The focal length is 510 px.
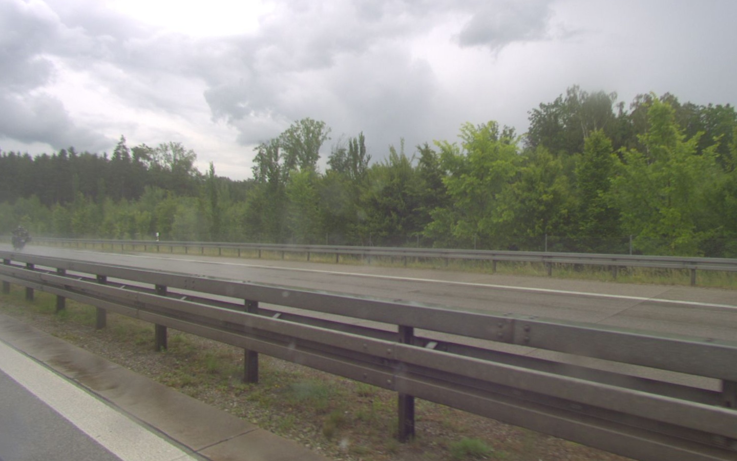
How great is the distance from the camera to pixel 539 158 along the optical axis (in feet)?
65.3

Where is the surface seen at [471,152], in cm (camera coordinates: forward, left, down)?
(2117, -435, -319)

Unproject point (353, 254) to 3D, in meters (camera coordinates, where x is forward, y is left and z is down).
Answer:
(21.91, 0.62, 1.00)

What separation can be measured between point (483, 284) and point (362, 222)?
13.2 metres

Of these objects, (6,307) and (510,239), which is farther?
(510,239)

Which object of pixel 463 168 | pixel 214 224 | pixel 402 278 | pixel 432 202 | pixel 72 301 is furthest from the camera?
pixel 214 224

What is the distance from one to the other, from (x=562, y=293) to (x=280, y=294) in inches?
275

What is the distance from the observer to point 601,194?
1769 cm

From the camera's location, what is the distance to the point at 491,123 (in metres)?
20.7

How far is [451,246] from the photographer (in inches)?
865

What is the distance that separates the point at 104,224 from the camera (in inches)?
1999

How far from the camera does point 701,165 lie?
15.6 m

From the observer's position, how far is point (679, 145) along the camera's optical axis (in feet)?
56.2

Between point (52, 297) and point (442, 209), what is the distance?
15951 mm

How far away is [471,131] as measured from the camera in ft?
69.7

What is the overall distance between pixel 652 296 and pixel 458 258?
754cm

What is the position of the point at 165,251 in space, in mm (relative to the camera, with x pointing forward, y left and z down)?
(39746, 15284, 1480)

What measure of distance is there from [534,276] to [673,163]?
5850mm

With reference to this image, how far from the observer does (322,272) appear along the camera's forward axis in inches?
744

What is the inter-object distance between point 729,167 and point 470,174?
952 cm

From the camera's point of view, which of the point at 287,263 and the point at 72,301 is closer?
the point at 72,301

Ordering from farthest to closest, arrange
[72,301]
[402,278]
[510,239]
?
[510,239] → [402,278] → [72,301]

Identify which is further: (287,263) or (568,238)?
(287,263)
